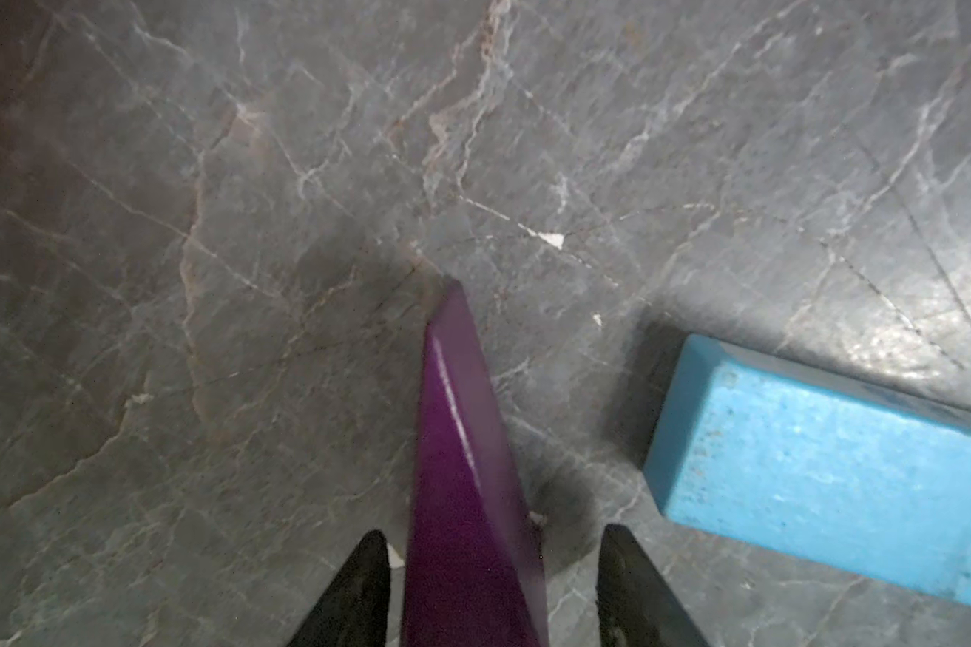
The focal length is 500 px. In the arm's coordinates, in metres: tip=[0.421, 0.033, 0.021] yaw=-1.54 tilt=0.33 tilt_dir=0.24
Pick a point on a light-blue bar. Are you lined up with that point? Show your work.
Light-blue bar: at (922, 503)
Going straight down, the gripper lands at: (493, 562)
Gap right in the image ≈ 0.071 m
Gap up in the image ≈ 0.018 m
Image right, in the arm's axes = (cos(yaw), sin(yaw)) = (cos(-1.54), sin(-1.54)) = (0.031, -1.000)
Image up, in the arm's axes = (-sin(yaw), cos(yaw)) = (1.000, 0.031)
Move = gap right · image right + gap up · image up = 0.071 · (0.031, -1.000) + 0.018 · (1.000, 0.031) = (0.020, -0.070) m
Goal = tip + move = (0.421, 0.033) + (0.020, -0.070) = (0.441, -0.037) m
Distance to move = √(0.020² + (-0.070)²) = 0.073 m
Lined up (within 0.02 m)? 0.073 ≥ 0.02, so no
